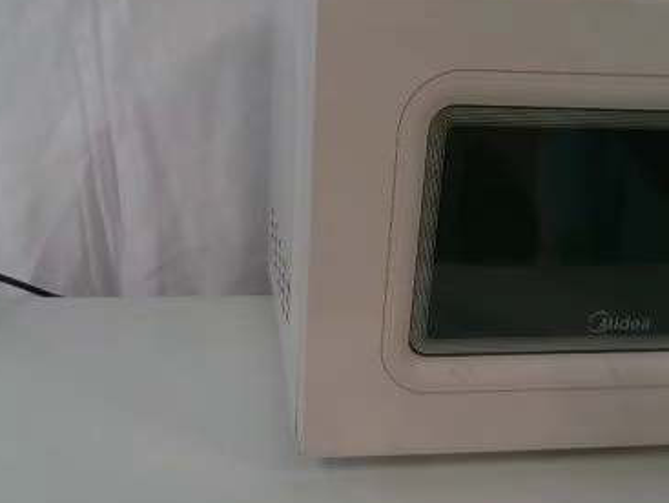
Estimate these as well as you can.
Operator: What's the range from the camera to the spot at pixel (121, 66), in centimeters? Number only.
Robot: 62.3
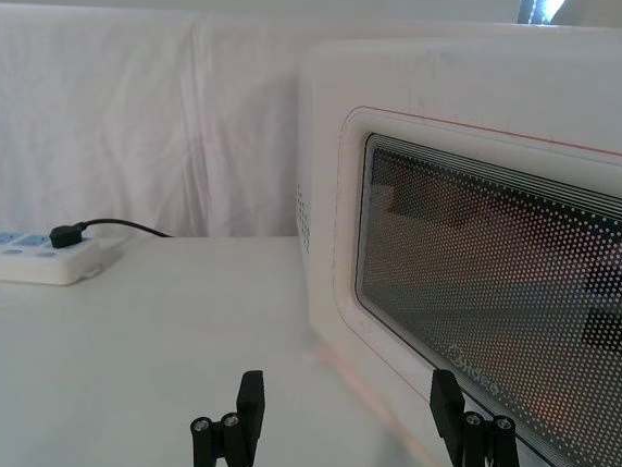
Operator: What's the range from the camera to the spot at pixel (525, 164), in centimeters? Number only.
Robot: 17.7
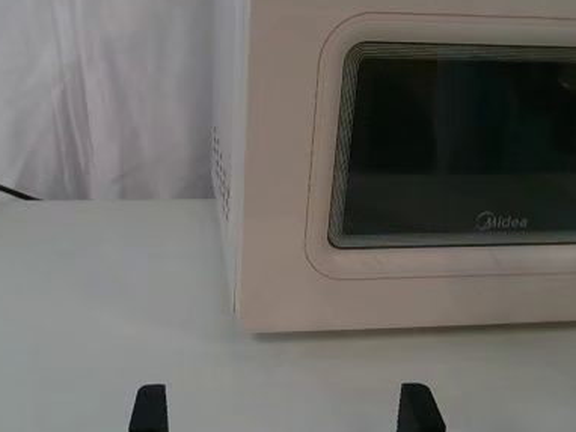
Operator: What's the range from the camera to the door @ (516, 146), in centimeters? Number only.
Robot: 37.5
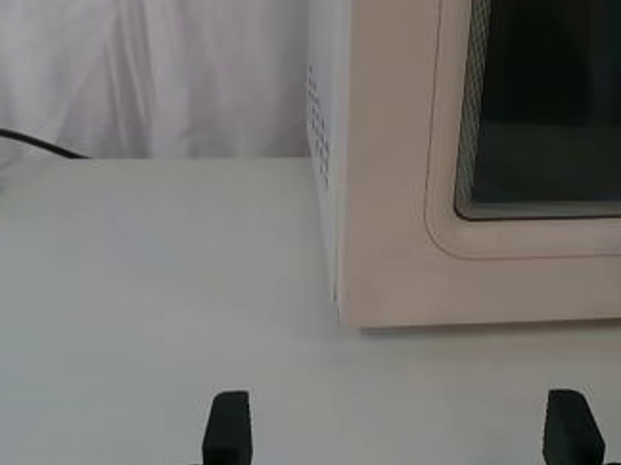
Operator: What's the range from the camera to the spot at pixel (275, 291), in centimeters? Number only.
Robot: 44.6
